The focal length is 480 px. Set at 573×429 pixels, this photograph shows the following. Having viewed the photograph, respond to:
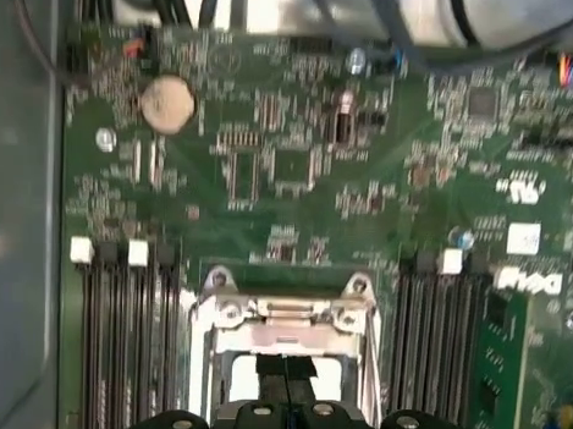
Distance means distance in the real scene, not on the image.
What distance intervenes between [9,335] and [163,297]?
0.056 m

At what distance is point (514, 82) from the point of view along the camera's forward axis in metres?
0.196

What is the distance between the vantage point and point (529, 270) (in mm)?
206

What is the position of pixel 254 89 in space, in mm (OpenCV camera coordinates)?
(-13, -49, 186)

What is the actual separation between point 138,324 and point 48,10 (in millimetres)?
123

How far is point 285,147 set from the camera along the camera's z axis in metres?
0.190

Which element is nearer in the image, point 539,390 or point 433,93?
point 433,93

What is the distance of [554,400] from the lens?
215mm

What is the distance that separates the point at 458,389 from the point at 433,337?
25 mm

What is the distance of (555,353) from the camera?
212 millimetres

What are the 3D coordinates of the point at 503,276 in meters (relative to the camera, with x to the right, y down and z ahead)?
(0.080, 0.023, 0.183)

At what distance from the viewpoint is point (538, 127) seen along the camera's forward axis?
199 mm

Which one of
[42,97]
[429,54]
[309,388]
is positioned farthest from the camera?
[429,54]

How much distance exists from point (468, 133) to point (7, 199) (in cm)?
17.1

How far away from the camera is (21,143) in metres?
0.152

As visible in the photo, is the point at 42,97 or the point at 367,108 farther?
the point at 367,108

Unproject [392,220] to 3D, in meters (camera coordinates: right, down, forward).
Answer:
(0.043, 0.002, 0.198)

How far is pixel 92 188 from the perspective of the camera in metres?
0.185

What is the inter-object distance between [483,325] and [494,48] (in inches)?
4.53

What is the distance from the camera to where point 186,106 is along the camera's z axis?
7.02 inches

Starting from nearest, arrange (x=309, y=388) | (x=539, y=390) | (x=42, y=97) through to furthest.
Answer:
(x=309, y=388) → (x=42, y=97) → (x=539, y=390)

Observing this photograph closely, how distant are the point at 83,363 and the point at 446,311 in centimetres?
14.8

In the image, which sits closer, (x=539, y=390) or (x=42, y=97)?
(x=42, y=97)
